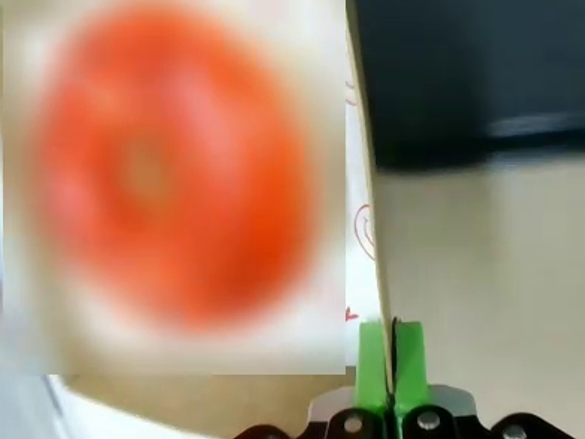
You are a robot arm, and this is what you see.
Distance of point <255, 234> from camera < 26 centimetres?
yes
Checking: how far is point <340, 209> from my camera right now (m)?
roughly 0.156 metres
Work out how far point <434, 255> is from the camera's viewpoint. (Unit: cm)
roughly 27.6 centimetres
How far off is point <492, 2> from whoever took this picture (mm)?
roughly 228 millimetres
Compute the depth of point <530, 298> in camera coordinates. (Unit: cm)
roughly 25.9 centimetres
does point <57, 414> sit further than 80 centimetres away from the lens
no
